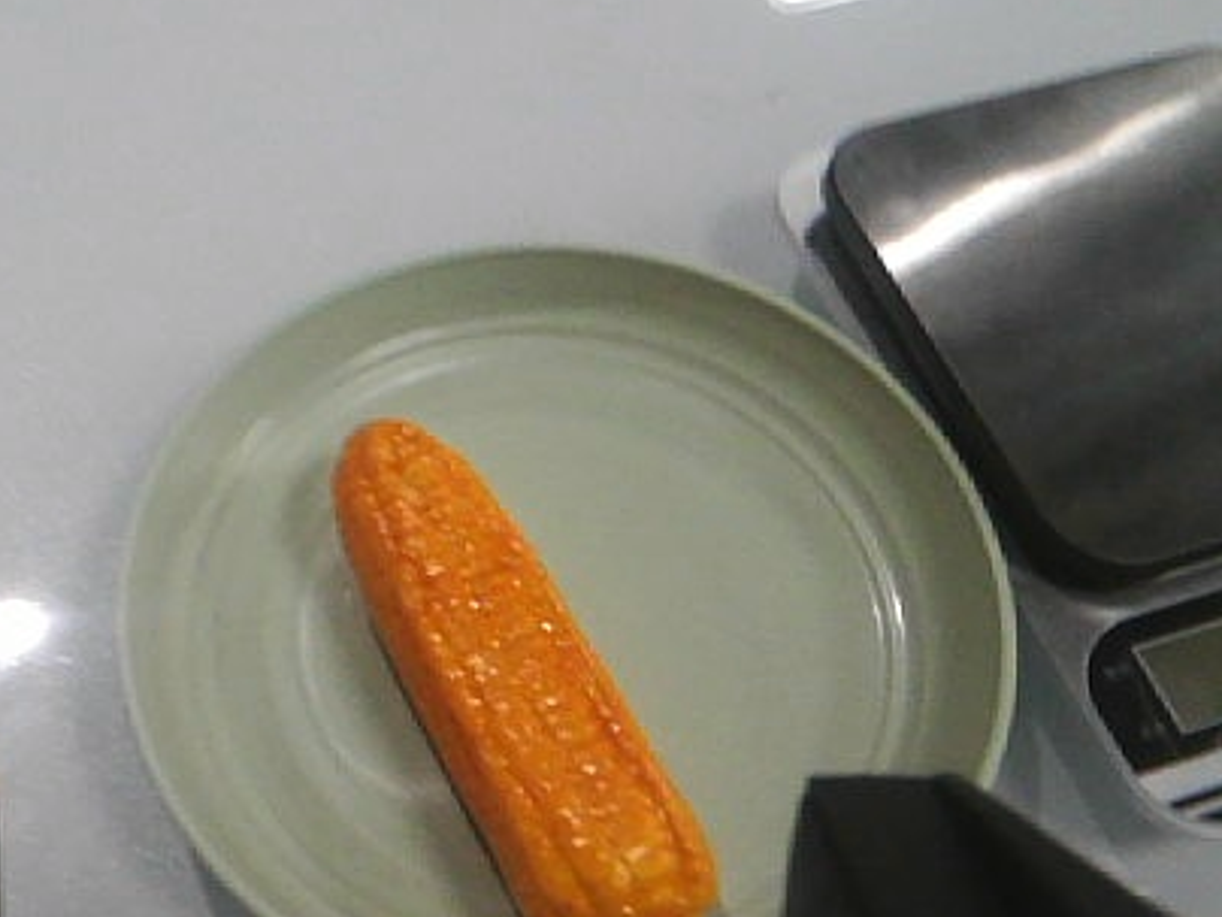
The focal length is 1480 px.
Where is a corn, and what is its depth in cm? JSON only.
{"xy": [600, 851], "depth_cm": 28.1}
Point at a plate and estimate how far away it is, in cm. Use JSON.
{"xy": [760, 534], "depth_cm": 36.2}
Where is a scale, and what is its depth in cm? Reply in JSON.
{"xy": [1111, 264], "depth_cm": 36.5}
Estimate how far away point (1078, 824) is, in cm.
33.1
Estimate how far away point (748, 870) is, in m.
0.32
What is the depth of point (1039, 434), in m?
0.34
